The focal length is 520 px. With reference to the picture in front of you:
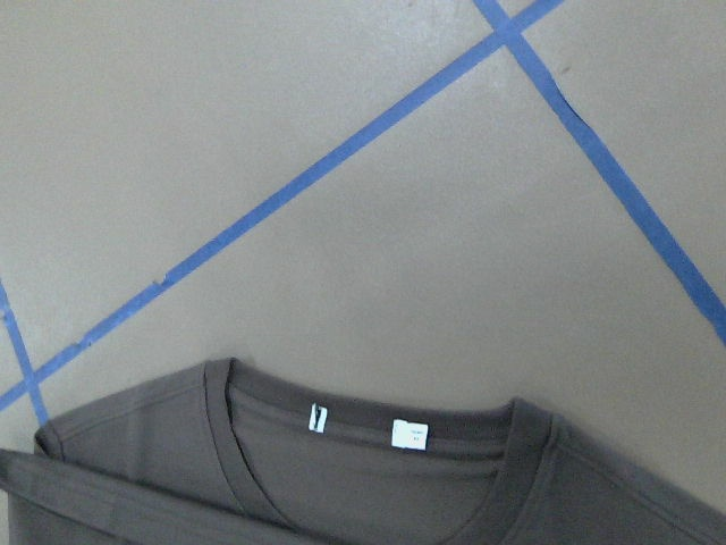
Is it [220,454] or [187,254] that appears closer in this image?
[220,454]

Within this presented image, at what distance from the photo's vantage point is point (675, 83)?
25.7cm

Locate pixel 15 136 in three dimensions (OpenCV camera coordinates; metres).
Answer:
(-0.276, -0.106, 0.413)

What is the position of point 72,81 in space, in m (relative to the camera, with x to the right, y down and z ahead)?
(-0.223, -0.144, 0.398)

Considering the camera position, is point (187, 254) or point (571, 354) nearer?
point (571, 354)

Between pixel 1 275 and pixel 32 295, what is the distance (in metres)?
0.04

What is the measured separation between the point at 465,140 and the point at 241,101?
5.97 inches

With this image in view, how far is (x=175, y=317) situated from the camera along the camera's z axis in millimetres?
341

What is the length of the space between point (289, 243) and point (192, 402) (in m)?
0.12

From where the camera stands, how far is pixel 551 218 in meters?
0.27

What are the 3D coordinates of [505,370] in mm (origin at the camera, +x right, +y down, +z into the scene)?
(72, 51, 269)

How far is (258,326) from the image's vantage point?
1.050ft

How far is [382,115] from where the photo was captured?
30.8 cm

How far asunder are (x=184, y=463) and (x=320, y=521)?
95 millimetres

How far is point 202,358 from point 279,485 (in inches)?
3.59

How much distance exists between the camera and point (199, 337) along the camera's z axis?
333 millimetres

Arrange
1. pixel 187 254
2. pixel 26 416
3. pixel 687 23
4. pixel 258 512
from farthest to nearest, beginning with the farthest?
pixel 26 416
pixel 187 254
pixel 258 512
pixel 687 23

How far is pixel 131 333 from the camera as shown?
35.1 centimetres

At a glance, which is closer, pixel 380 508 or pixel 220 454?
pixel 380 508

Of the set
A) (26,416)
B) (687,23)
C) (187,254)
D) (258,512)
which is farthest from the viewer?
(26,416)

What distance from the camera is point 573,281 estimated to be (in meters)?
0.26

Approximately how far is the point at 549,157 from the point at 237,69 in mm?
208

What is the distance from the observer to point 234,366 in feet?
1.06
